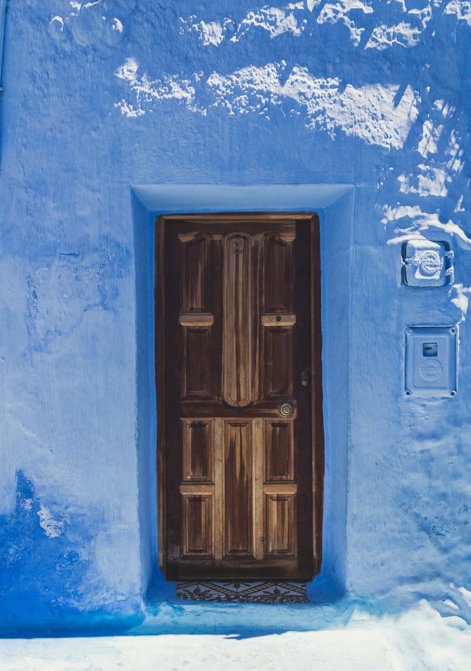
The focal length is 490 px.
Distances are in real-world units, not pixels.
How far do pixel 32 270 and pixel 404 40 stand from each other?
7.11ft

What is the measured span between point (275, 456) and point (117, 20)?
7.90ft

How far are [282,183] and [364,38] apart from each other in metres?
0.81

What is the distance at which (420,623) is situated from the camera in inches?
94.3

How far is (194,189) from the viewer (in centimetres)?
245

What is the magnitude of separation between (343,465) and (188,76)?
211 centimetres

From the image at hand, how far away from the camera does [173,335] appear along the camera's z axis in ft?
9.05

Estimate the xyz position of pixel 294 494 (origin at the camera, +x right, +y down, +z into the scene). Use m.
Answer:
(0.33, 0.91, 2.77)

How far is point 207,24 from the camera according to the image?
2385mm

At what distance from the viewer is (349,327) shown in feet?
8.05

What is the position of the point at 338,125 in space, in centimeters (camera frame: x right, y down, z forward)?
(51, -104, 240)

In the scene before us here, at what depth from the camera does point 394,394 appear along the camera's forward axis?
96.8 inches

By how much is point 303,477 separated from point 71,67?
2.47 metres

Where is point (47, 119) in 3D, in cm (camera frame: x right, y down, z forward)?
(-93, -107, 240)

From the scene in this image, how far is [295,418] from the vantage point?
276 centimetres

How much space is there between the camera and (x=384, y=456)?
2461 mm

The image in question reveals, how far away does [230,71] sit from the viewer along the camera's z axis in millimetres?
2389

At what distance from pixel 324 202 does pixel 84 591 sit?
2363mm
